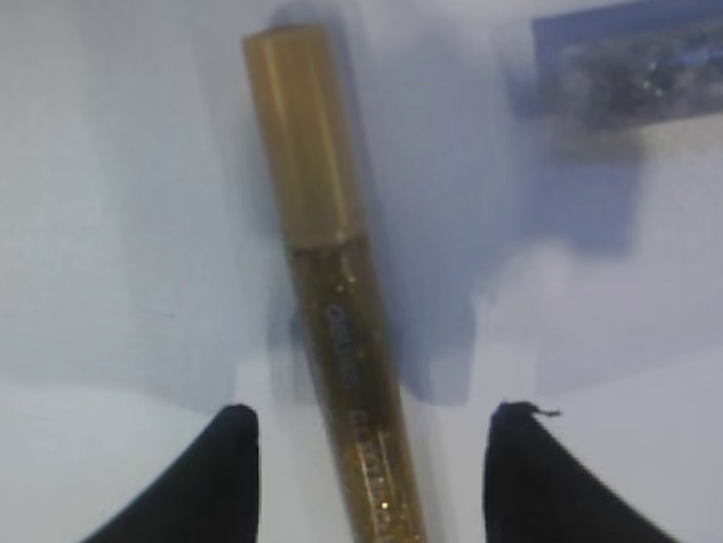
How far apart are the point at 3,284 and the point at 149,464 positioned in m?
0.04

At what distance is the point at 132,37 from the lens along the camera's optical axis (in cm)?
11.1

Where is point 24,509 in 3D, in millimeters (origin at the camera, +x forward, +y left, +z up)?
(146, 67, -48)

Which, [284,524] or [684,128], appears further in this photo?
[284,524]

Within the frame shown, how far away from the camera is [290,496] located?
5.81 inches

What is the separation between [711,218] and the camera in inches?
4.99

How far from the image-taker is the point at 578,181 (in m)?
0.12

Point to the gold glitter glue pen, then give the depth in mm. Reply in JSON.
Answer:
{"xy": [337, 334], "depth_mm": 120}

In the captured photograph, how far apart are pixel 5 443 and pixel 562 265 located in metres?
0.11

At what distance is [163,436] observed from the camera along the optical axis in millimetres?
140

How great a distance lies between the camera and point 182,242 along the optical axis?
4.90 inches

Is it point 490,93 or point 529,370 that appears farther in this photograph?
point 529,370

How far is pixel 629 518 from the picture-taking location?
8.5 centimetres

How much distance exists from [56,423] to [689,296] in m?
0.12

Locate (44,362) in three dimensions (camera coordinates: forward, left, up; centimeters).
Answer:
(13.3, 5.8, -1.7)

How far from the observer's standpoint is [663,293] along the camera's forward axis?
13.2cm

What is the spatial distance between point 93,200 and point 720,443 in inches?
5.04

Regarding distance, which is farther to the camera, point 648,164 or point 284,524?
point 284,524
